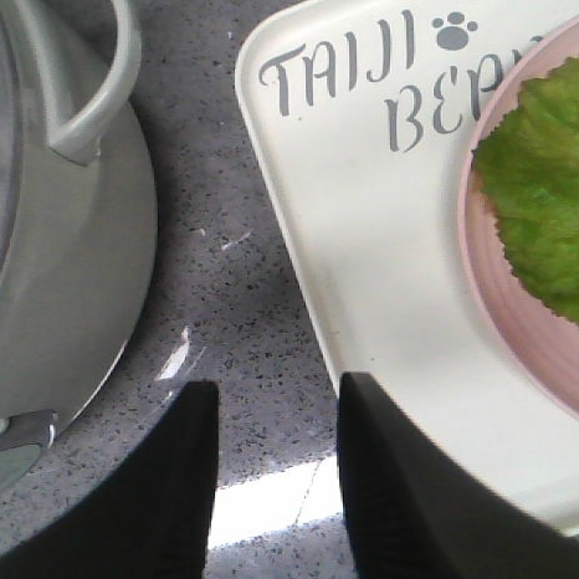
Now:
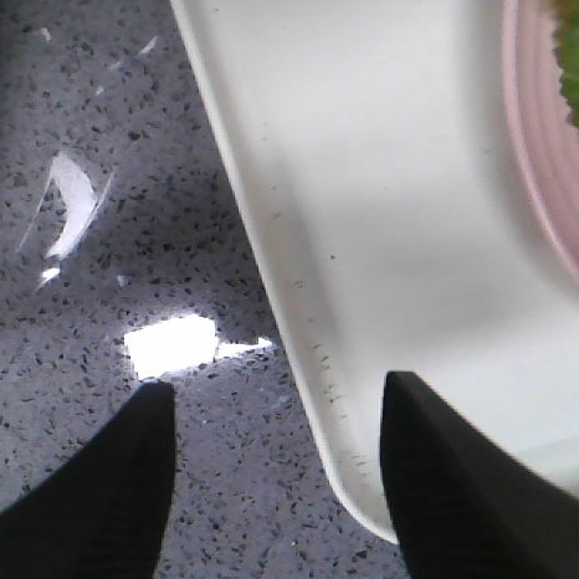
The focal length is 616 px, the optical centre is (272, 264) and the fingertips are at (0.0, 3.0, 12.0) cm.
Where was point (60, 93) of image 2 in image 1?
[208, 264]
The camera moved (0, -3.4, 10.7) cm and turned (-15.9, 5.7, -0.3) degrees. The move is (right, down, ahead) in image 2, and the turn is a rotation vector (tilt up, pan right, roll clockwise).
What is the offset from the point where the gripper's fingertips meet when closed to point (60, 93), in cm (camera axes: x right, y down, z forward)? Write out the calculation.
Same point in image 1: (208, 264)
Lens distortion: small
Without the rotation = (208, 264) rotated by (15.9, -5.7, 0.3) degrees = (141, 86)
Shift in x = 141 - 60 = 81 px
Pixels from centre = 141 - 272 = -131 px
Depth = (focal length · move right - pixels from centre · move ahead) / shift = (616 · 0 - (-131) · 10.7) / 81 = (0 - (-1401.7)) / 81 = 1401.7 / 81 = 17.3 cm
Right of the camera = (x - centre x) · depth / focal length = (60 - 272) · 17.3 / 616 = -6.0 cm
Down from the camera = (y - centre y) · depth / focal length = (93 - 264) · 17.3 / 616 = -4.8 cm
From the fingertips = (right, down, depth) - fingertips = (-6.0, -4.8, 17.3) - (0.0, 3.0, 12.0) = (-6.0, -7.8, 5.3) cm
Between the fingers? no
